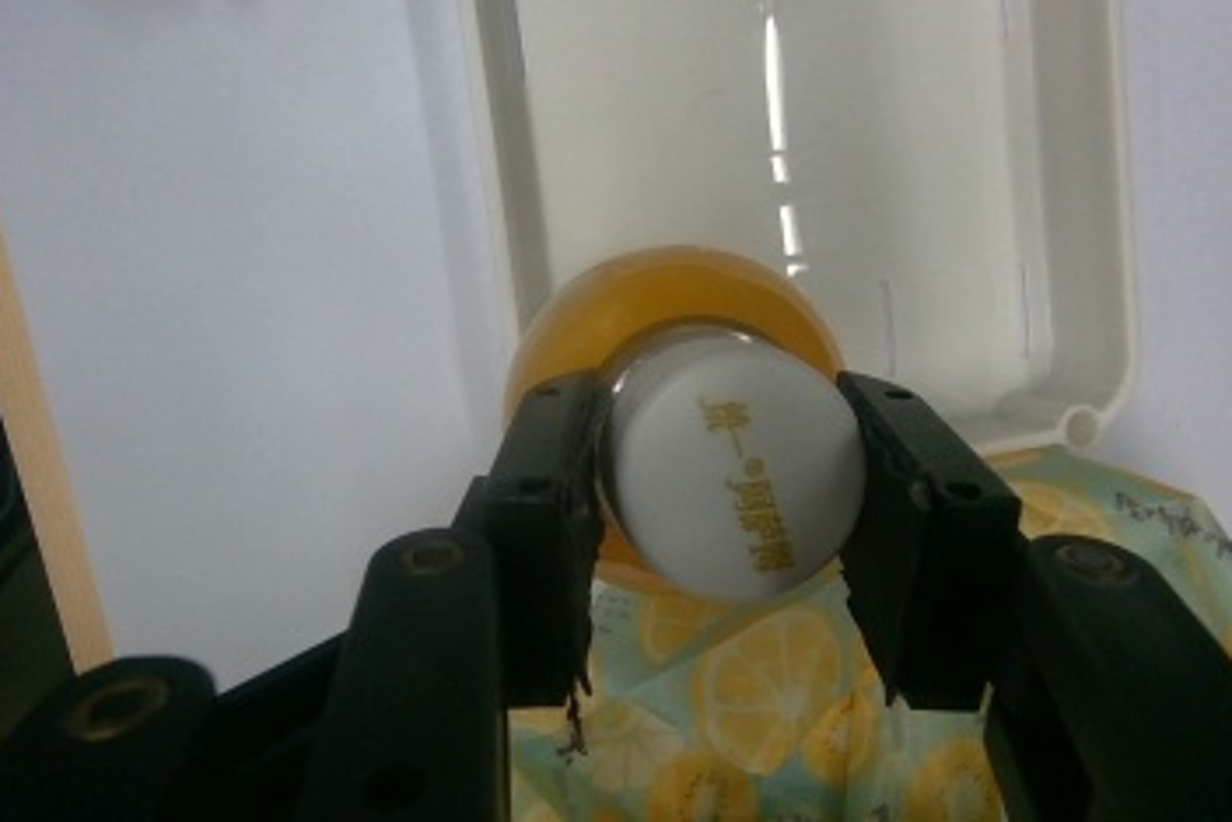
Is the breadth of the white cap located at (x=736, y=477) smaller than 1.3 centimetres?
No.

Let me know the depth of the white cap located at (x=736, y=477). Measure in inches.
It's 3.5 inches away.

